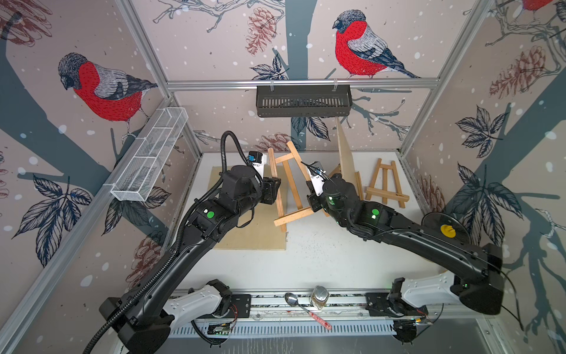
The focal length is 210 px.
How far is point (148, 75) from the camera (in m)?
0.877
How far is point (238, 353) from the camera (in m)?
0.670
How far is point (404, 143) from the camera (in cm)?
121.1
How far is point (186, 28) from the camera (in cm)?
79.6
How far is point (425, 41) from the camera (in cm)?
84.0
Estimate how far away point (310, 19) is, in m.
0.792
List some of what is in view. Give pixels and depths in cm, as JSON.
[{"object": "white wire mesh basket", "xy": [133, 184], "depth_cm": 70.6}, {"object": "metal spoon red handle", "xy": [291, 299], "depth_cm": 75.2}, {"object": "horizontal aluminium rail", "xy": [335, 85], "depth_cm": 91.6}, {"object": "black hanging basket", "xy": [275, 101], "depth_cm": 107.8}, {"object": "small metal cup", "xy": [319, 296], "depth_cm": 67.0}]
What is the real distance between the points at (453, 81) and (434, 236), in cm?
77.0
